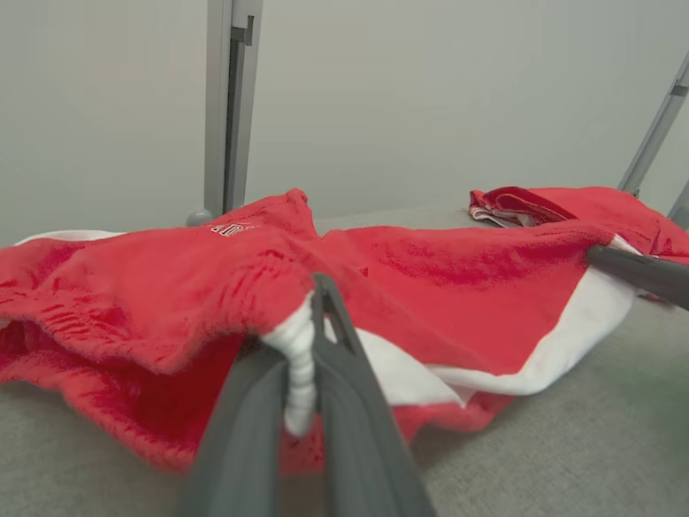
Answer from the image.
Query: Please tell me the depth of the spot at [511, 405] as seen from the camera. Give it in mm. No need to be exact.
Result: 236 mm
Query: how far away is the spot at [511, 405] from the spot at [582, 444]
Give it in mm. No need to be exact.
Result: 37 mm
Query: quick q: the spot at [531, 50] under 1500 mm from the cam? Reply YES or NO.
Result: YES
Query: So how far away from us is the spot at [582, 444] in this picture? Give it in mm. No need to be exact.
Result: 225 mm
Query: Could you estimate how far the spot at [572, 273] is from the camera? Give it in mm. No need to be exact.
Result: 267 mm
